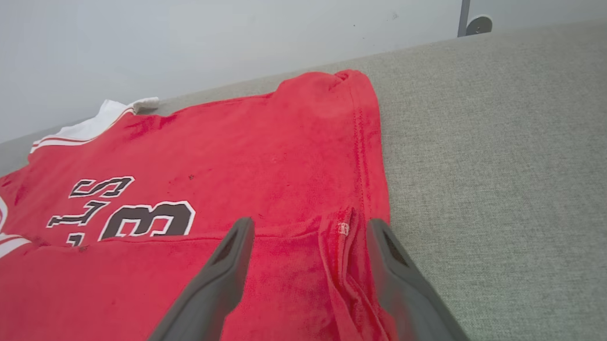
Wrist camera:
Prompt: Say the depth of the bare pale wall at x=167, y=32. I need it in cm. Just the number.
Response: 48.6

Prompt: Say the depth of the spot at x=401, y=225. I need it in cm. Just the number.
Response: 17.6

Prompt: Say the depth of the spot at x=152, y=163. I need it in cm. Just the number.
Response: 27.3

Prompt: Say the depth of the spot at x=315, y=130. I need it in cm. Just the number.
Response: 22.6

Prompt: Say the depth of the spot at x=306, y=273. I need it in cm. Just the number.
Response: 16.5

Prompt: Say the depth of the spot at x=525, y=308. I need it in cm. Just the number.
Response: 13.5

